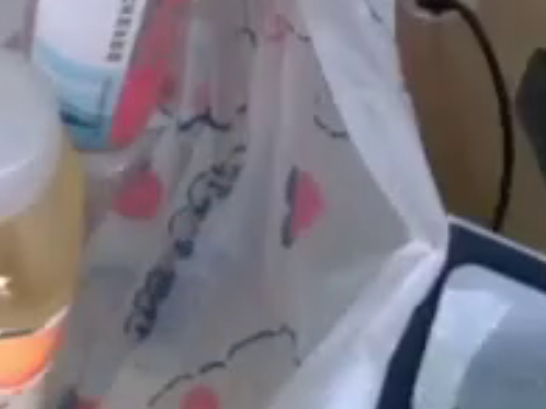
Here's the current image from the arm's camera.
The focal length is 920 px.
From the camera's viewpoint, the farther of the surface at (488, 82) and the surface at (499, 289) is the surface at (488, 82).
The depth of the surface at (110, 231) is 40 centimeters.
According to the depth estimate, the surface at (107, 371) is 37 centimeters from the camera.
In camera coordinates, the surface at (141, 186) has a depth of 40 centimeters.
